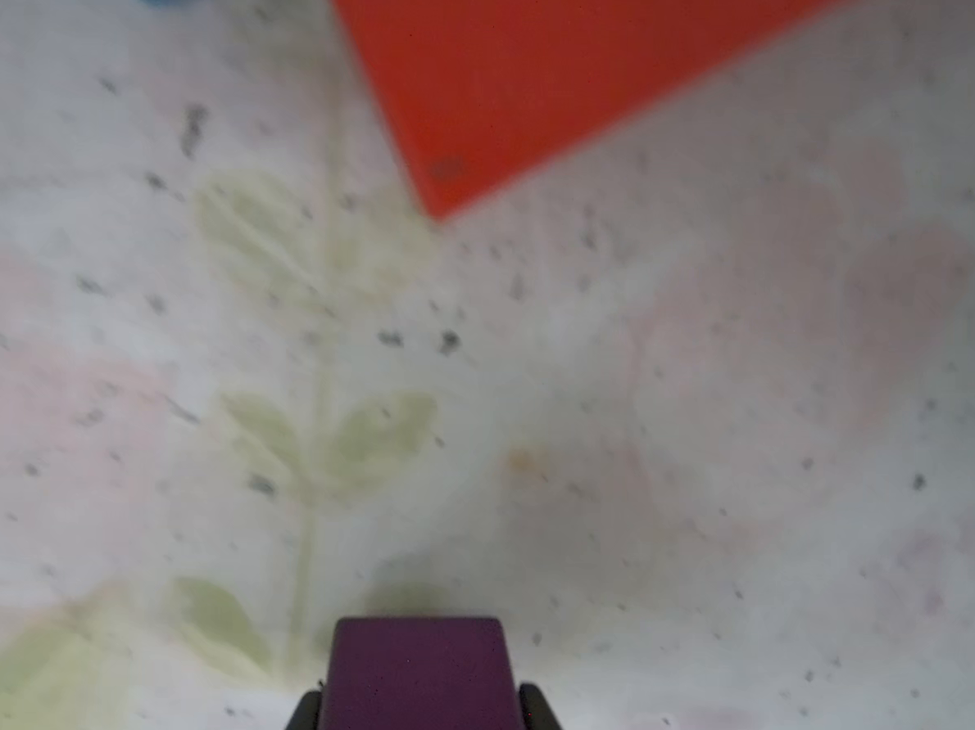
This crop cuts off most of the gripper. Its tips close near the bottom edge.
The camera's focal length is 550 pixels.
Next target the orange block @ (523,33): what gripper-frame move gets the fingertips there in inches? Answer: Right: 0.4 in, then up: 3.7 in, then forward: 0.1 in.
